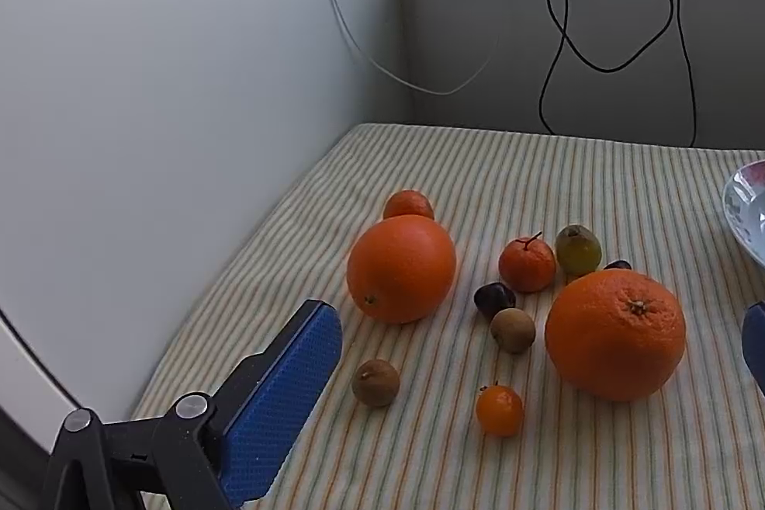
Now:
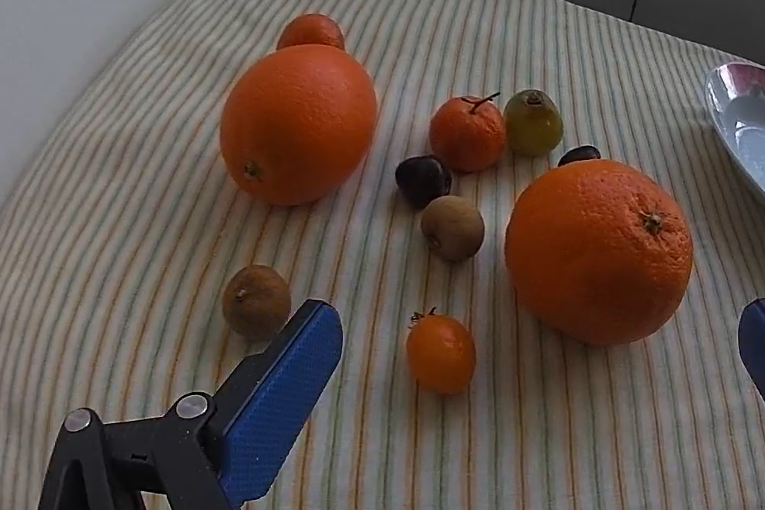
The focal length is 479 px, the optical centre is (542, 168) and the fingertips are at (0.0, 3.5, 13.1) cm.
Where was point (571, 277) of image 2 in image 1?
[580, 351]
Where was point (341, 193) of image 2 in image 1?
[437, 314]
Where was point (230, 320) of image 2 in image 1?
[358, 395]
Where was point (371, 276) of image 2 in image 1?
[457, 366]
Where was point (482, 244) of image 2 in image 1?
[535, 339]
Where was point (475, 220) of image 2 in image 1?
[525, 322]
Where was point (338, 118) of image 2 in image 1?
[425, 263]
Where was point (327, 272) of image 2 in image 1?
[427, 366]
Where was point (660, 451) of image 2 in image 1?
[671, 479]
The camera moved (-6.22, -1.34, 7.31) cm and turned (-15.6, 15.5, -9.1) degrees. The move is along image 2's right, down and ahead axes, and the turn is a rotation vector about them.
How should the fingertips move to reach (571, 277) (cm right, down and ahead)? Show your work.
Match in image 1: (580, 351)
Lens distortion: small
Without the rotation = (580, 351) rotated by (15.6, -15.5, 9.1) degrees = (432, 208)
Parallax in x = 432 - 571 = -139 px
Pixels from centre = 432 - 542 = -110 px
Depth = (focal length * move right - pixels from centre * move ahead) / parallax = (479 * (-6.22) - (-110) * 7.31) / (-139) = (-2979.38 - (-804.1)) / (-139) = -2175.28 / (-139) = 15.6 cm
Right of the camera = (x - centre x) * depth / focal length = (571 - 542) * 15.6 / 479 = 0.9 cm
Down from the camera = (y - centre y) * depth / focal length = (277 - 168) * 15.6 / 479 = 3.5 cm
Offset = (right, down, depth) - fingertips = (0.9, 3.5, 15.6) - (0.0, 3.5, 13.1) = (0.9, 0.0, 2.5) cm
Between the fingers? no
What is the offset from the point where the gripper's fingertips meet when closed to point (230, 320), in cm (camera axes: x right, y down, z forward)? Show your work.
Match in image 1: (358, 395)
Lens distortion: too large to triangulate
Depth by eye ≈ 13.1 cm
Right of the camera ≈ -10.6 cm
Down from the camera ≈ 5.2 cm
Offset = (right, down, depth) - fingertips = (-10.6, 5.2, 13.1) - (0.0, 3.5, 13.1) = (-10.6, 1.7, 0.0) cm
Between the fingers? no
